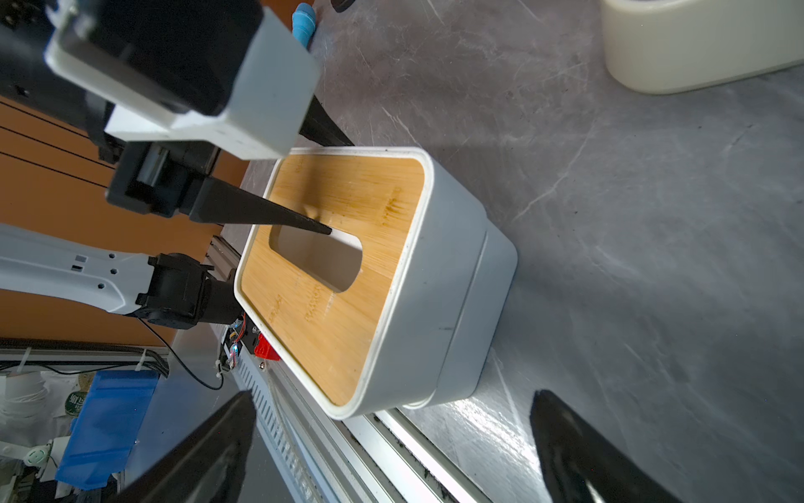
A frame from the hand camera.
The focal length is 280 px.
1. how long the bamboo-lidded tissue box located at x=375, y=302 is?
21 cm
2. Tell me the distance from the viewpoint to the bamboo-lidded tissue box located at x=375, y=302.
13 cm
